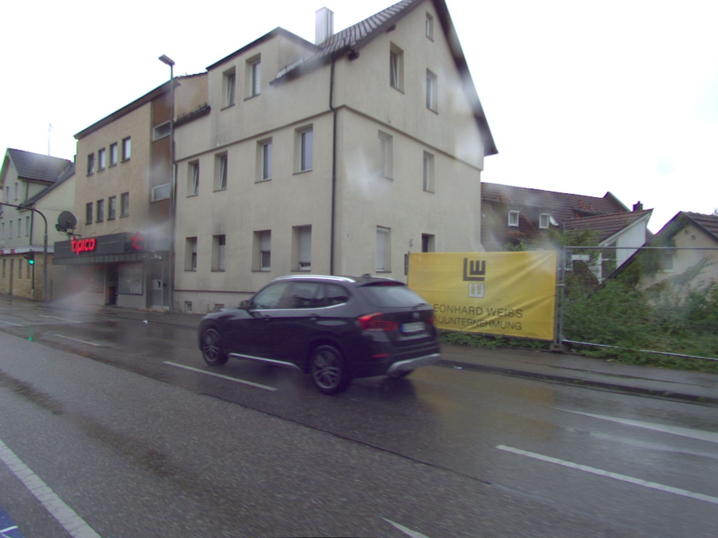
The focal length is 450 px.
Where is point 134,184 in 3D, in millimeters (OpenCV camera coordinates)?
(-10668, -3891, 20579)

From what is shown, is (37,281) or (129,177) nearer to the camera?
(129,177)

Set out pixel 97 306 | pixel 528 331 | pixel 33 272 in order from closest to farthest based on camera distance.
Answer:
pixel 528 331 < pixel 97 306 < pixel 33 272

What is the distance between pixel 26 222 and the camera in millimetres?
30422

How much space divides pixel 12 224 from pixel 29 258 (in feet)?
32.2

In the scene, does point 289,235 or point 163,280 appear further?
point 163,280

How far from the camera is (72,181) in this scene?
30.8 m

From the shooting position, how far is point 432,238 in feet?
54.5

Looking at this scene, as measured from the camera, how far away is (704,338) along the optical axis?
878 cm

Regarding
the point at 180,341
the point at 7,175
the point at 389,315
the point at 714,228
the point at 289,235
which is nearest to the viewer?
the point at 389,315

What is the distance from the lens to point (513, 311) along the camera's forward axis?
378 inches

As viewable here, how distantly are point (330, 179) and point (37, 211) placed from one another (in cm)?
2678

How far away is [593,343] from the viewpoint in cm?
928

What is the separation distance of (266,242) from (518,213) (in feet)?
69.2

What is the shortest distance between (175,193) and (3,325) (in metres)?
7.50

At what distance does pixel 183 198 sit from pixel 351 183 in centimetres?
846

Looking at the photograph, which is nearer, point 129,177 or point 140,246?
point 140,246

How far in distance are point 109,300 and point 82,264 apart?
2.20 m

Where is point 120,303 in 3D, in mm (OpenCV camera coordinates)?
(-11663, 1651, 21134)

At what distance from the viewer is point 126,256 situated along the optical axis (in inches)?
725

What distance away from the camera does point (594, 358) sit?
8.56 meters

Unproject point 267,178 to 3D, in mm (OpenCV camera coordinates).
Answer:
(-3142, -3007, 15064)

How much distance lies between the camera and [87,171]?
962 inches
